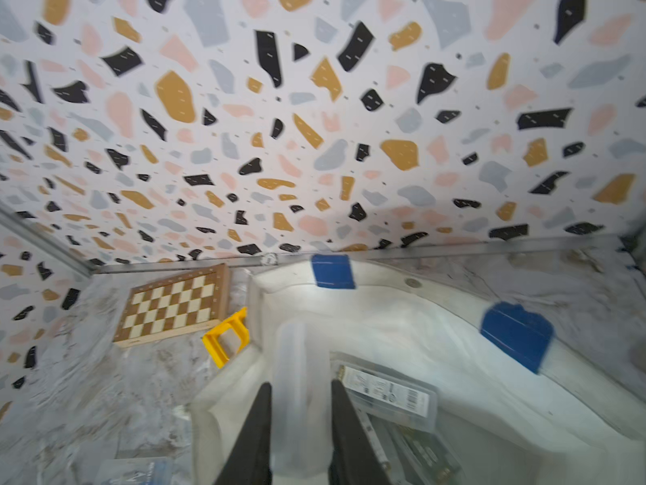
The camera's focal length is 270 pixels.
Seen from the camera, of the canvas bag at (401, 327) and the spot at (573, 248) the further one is the spot at (573, 248).
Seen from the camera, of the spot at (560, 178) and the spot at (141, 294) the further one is the spot at (141, 294).
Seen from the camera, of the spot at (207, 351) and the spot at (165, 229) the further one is the spot at (165, 229).
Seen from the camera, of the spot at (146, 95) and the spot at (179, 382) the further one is the spot at (179, 382).
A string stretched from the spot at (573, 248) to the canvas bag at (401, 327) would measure 342 mm.
